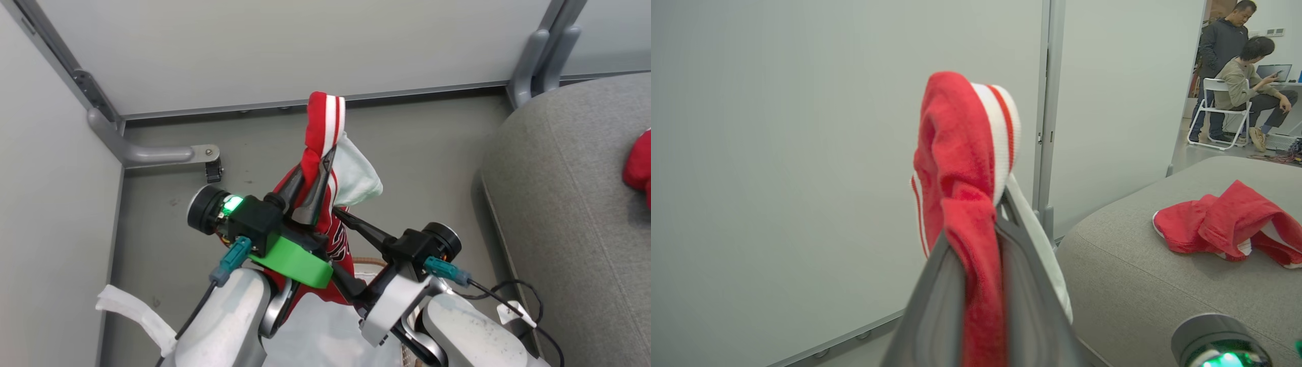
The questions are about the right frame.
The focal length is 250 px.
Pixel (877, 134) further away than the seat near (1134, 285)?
Yes.

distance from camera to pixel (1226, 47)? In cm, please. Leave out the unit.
217.8

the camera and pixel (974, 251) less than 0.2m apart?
Yes.

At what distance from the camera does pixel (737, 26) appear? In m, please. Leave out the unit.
0.336

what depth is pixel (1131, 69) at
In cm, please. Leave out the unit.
88.2

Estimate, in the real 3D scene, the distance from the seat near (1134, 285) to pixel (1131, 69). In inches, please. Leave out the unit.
31.0

